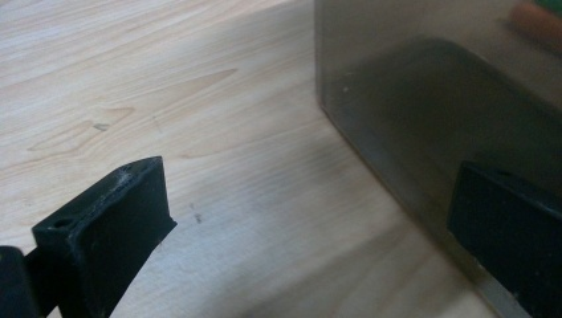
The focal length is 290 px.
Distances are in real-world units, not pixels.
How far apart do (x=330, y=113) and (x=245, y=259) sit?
0.316ft

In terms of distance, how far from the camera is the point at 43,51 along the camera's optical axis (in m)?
0.218

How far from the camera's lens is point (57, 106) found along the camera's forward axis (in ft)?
0.615

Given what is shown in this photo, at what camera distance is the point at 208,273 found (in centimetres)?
13.2

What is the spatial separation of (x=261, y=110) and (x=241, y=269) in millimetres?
95

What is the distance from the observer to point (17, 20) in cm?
23.8

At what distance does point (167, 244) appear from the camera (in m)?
0.139

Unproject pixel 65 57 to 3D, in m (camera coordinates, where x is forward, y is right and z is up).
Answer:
(0.213, -0.161, 0.076)

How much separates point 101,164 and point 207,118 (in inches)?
2.58

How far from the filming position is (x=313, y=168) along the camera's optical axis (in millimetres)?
159

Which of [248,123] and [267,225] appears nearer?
[267,225]

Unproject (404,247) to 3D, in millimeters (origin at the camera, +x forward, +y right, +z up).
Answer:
(136, 59, -42)

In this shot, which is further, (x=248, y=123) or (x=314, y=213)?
(x=248, y=123)

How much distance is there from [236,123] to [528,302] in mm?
149

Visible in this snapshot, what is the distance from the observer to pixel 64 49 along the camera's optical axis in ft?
0.714

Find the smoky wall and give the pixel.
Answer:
(423, 100)

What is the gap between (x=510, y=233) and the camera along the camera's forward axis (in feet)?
0.232

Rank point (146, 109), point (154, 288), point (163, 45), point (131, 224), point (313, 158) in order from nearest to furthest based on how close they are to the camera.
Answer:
1. point (131, 224)
2. point (154, 288)
3. point (313, 158)
4. point (146, 109)
5. point (163, 45)
